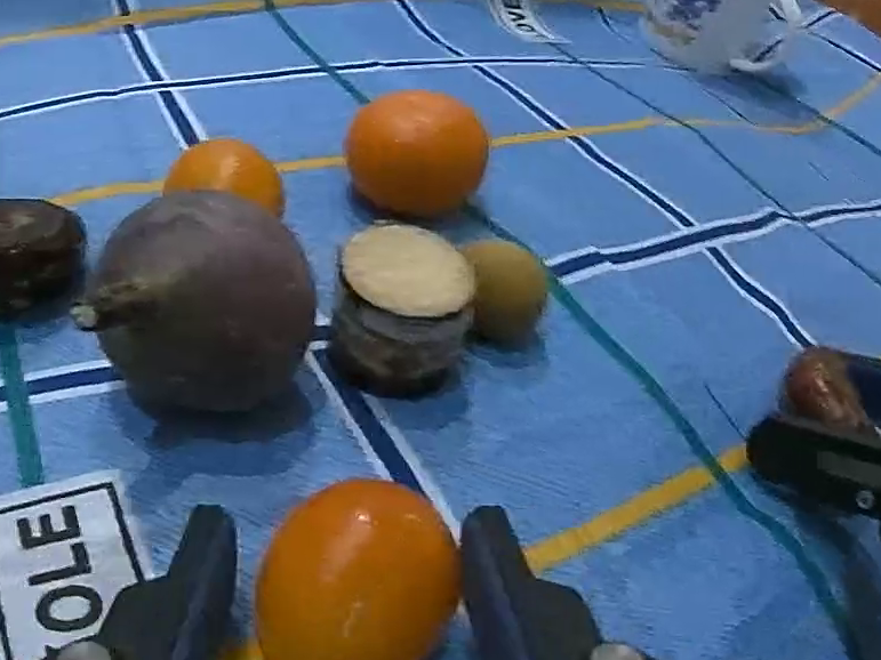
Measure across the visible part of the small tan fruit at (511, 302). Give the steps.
True size ≈ 2.9 cm
Endpoints: (500, 239), (520, 345)
Apparent size = √((520 − 500)² + (345 − 239)²) = 108 px
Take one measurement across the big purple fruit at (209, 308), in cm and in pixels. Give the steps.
True size ≈ 4.9 cm
Endpoints: (89, 274), (311, 337)
Apparent size = √((311 − 89)² + (337 − 274)²) = 231 px
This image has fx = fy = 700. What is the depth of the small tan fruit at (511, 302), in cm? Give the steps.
Distance = focal length × true size / apparent size = 700 × 2.9 / 108 = 18.8 cm
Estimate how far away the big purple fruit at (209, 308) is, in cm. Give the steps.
Distance = focal length × true size / apparent size = 700 × 4.9 / 231 = 14.8 cm
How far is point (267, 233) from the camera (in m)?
0.15
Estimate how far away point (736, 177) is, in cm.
27.5
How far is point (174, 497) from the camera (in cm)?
14.4
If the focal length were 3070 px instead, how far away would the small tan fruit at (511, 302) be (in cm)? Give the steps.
Distance = focal length × true size / apparent size = 3070 × 2.9 / 108 = 82.4 cm
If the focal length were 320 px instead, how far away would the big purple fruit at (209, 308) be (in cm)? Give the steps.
Distance = focal length × true size / apparent size = 320 × 4.9 / 231 = 6.8 cm
